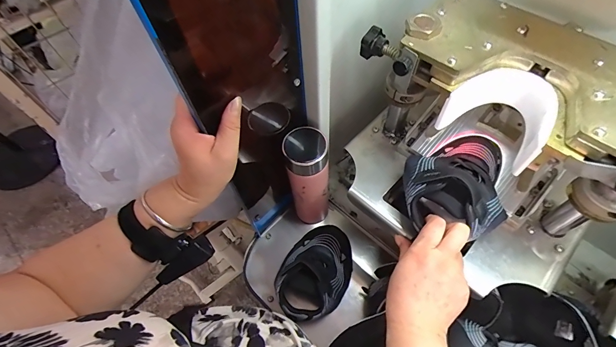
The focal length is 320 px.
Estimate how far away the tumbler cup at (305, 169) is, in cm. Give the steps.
Endpoints: (300, 126), (321, 221)
True size ≈ 16.4 cm
Size in pixels = √((321 − 300)² + (221 − 126)²) = 97 px
Depth = focal length × true size / size in pixels = 320 × 16.4 / 97 = 54.1 cm
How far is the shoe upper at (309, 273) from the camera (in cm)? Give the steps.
Endpoints: (313, 228), (313, 320)
True size ≈ 15.5 cm
Size in pixels = 320 − 228 = 92 px
Depth = focal length × true size / size in pixels = 320 × 15.5 / 92 = 53.9 cm
